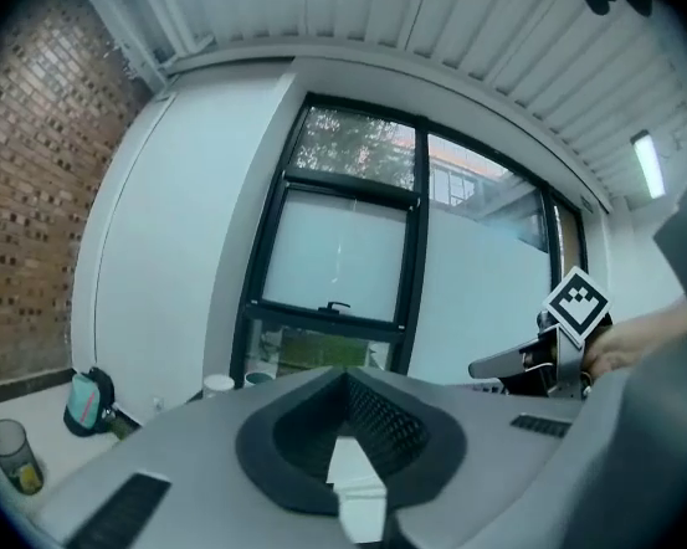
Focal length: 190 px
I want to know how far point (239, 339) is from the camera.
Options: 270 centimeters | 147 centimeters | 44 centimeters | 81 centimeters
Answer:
147 centimeters
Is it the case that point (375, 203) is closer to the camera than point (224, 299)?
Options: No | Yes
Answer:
No
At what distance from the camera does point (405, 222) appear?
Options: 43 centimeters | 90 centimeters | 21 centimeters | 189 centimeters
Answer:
189 centimeters
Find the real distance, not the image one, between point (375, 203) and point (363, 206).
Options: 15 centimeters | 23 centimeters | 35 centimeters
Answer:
15 centimeters
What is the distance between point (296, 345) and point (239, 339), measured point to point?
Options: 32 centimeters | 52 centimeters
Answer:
52 centimeters
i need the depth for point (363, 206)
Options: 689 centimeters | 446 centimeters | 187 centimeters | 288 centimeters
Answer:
187 centimeters
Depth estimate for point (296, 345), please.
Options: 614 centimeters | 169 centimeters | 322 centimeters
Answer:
169 centimeters
